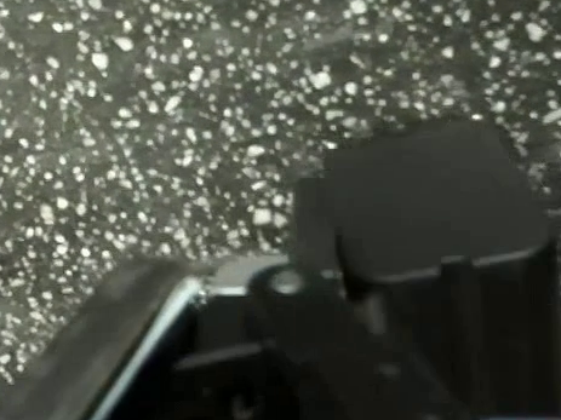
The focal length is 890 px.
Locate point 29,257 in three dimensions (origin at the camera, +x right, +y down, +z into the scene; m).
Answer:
(-0.061, 0.011, 0.222)

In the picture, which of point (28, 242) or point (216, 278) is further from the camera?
point (28, 242)

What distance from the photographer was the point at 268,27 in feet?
0.634

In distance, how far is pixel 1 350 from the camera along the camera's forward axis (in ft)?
0.769

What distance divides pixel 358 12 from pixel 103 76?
5.8 cm

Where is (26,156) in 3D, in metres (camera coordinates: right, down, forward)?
(-0.058, -0.013, 0.209)

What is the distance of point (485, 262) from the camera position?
0.477 feet

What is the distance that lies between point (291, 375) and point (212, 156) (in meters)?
0.112

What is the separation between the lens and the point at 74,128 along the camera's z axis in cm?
20.5

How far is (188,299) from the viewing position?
0.125 meters

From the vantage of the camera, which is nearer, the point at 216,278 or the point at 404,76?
the point at 216,278

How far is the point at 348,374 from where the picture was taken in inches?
3.91

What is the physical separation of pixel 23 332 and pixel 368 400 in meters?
0.156

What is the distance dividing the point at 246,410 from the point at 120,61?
11.8 centimetres

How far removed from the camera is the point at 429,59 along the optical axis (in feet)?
0.645

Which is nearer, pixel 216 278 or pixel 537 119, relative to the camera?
pixel 216 278

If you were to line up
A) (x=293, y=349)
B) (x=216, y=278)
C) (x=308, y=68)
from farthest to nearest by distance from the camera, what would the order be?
(x=308, y=68), (x=216, y=278), (x=293, y=349)

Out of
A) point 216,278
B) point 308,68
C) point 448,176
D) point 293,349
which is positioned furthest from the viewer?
point 308,68

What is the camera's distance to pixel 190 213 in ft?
0.708

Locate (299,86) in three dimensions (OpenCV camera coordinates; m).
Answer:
(0.004, -0.028, 0.200)

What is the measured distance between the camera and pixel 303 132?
206mm

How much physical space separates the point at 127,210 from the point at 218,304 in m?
0.095

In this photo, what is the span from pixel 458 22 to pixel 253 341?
0.342ft
